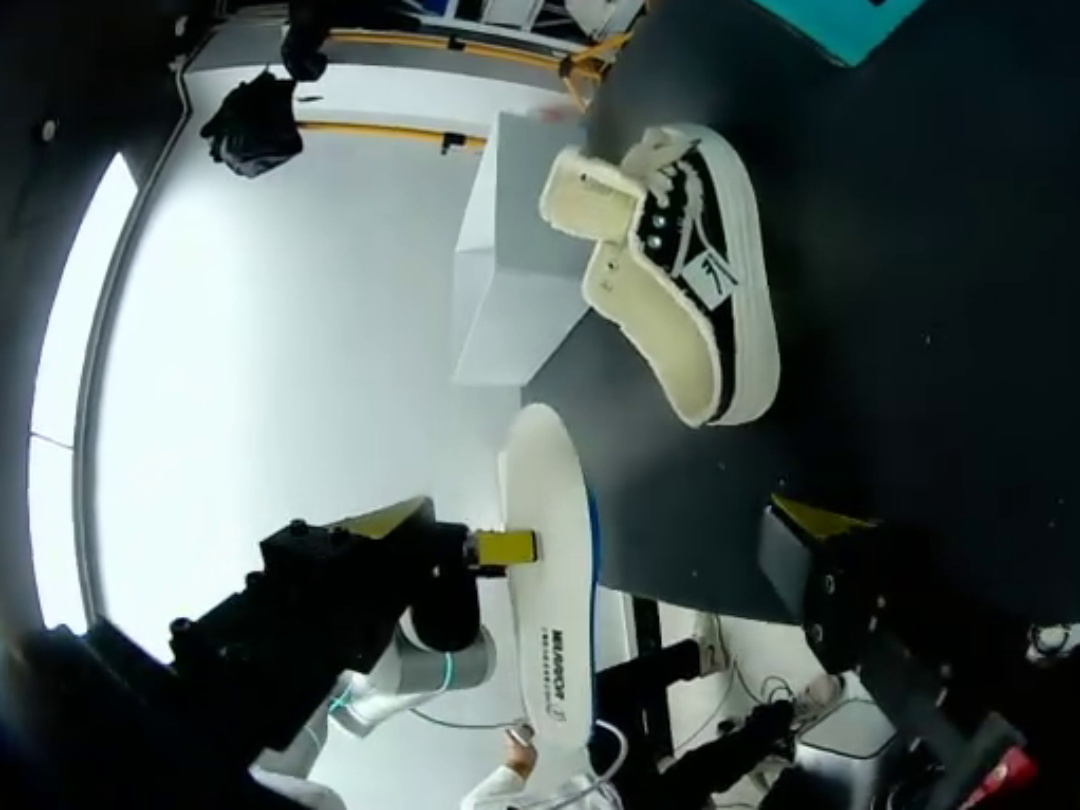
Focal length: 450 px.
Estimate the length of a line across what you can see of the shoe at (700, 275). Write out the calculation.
Real size ≈ 13.2 cm
Edges: (589, 303), (764, 260)
Size in the image = sqrt((764 - 589)^2 + (303 - 260)^2) = 180 px
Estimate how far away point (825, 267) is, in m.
0.25
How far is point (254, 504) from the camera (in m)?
1.17
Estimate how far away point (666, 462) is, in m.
0.41
